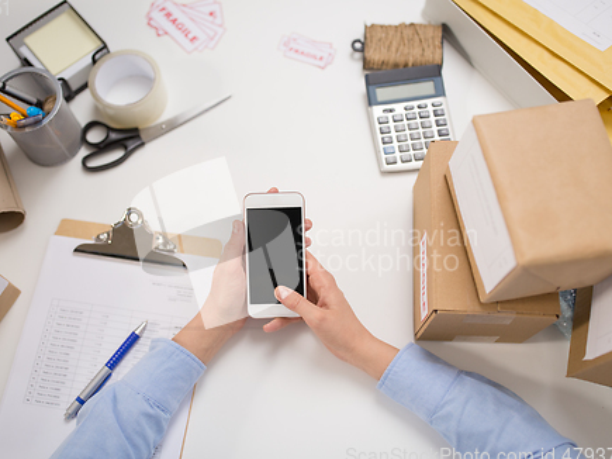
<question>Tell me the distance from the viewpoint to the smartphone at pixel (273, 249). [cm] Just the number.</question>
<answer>58.6</answer>
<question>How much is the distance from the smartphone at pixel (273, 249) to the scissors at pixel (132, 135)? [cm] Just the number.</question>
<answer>27.4</answer>
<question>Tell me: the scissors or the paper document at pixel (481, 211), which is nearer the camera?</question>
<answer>paper document</answer>
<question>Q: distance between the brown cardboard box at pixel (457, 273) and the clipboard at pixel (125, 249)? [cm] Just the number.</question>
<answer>40.8</answer>
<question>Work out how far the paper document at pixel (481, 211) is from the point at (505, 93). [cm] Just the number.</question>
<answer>31.7</answer>
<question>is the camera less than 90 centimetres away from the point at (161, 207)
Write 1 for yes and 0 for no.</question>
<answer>1</answer>
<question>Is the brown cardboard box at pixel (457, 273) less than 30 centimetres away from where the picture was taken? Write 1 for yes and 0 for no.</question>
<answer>0</answer>
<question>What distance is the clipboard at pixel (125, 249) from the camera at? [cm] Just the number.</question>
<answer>64.3</answer>
